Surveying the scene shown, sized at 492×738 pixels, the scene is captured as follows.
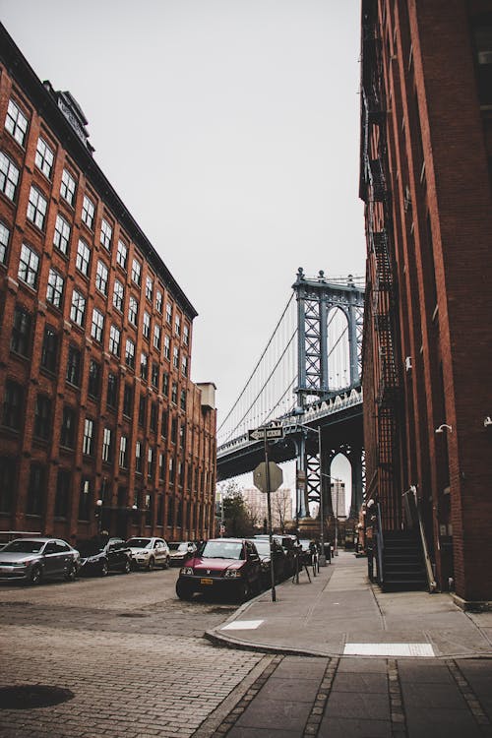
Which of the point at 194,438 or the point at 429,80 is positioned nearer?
the point at 429,80

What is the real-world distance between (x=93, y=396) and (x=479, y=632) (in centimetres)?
3086

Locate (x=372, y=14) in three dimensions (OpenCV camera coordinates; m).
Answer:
(5.46, -15.32, 25.97)

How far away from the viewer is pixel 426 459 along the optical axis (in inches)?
627

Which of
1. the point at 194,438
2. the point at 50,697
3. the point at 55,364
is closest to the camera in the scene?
the point at 50,697

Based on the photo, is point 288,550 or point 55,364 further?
point 55,364

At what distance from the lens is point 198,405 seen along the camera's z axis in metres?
61.8

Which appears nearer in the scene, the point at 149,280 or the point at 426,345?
the point at 426,345

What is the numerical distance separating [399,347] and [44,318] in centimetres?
1777

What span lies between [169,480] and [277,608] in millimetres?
38848

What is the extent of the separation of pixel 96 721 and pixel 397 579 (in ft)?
36.3

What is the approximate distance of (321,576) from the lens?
2369 centimetres

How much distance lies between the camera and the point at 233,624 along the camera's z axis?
10484 millimetres

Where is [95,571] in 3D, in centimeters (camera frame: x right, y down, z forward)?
(-601, 810, 2409)

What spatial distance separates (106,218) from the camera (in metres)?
39.7

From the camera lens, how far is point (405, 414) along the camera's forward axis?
20.3 m

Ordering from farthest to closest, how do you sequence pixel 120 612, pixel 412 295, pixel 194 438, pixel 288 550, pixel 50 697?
1. pixel 194 438
2. pixel 288 550
3. pixel 412 295
4. pixel 120 612
5. pixel 50 697

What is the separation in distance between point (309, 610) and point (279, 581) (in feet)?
32.0

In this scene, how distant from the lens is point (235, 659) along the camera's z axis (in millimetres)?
7688

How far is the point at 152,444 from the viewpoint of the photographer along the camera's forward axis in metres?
46.4

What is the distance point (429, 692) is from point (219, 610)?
866cm

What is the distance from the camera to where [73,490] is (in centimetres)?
3244

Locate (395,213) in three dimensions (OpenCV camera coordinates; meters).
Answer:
(5.30, -5.54, 21.36)
